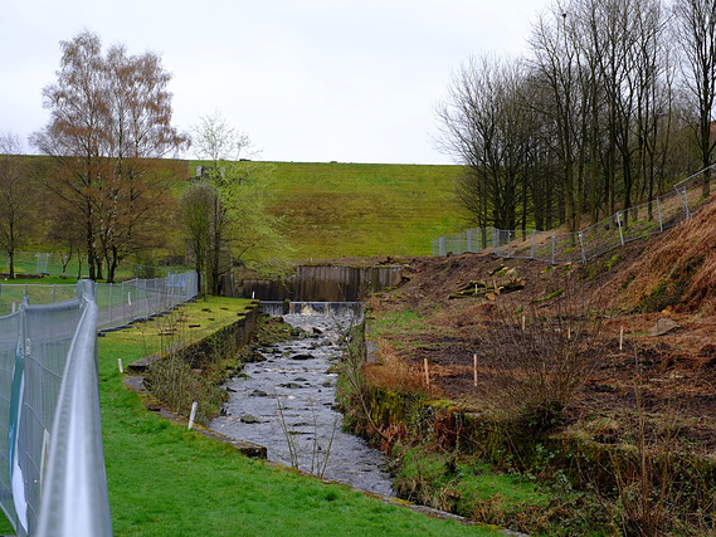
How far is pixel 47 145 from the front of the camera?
134 feet

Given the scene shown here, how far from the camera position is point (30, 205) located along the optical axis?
1946 inches

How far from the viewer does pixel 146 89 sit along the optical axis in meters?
39.3

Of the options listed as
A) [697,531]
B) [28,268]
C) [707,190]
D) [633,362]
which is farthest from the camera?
[28,268]

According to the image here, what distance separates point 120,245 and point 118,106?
305 inches

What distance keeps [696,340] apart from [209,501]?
927cm

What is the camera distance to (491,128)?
39706mm

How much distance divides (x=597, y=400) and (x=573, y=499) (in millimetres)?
2594

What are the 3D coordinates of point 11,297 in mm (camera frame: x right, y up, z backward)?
(-10834, -907, -21751)

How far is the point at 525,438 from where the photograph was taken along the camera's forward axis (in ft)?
28.3

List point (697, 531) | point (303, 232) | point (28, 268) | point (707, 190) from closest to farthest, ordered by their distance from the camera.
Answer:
point (697, 531) → point (707, 190) → point (28, 268) → point (303, 232)

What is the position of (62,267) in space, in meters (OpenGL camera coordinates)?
(-22.65, 0.10, -53.17)

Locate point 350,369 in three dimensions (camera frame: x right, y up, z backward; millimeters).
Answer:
(-159, -2133, -14643)

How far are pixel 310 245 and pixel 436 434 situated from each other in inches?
2237

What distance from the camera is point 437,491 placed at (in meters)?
8.39

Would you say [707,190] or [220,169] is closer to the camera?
[707,190]

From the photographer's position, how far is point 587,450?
24.9 feet

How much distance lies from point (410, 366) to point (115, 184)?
96.3 feet

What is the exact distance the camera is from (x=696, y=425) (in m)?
7.86

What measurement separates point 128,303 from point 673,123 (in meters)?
40.5

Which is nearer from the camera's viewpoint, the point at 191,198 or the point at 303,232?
the point at 191,198

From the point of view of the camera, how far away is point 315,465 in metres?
10.3

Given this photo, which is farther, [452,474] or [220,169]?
[220,169]
